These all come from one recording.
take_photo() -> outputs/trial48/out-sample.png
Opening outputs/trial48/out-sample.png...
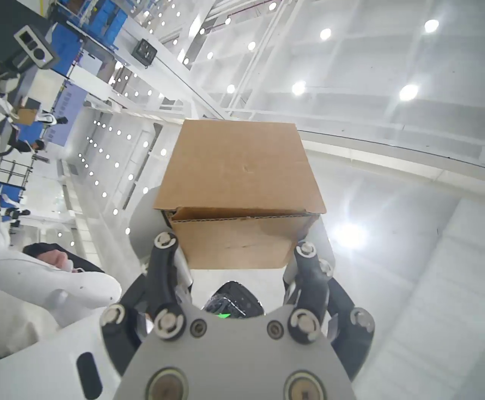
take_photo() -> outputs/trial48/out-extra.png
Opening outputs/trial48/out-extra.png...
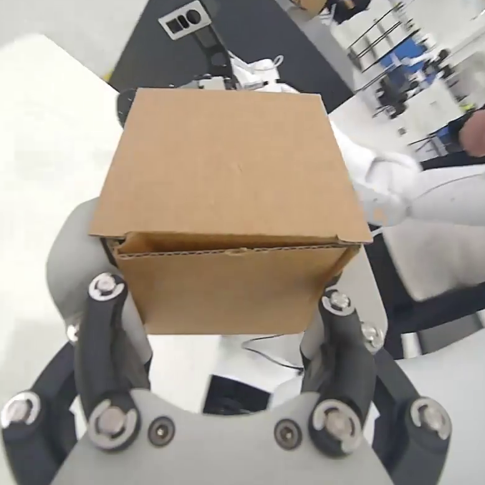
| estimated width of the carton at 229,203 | 8.4 cm |
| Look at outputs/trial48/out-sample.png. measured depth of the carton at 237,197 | 9.1 cm |
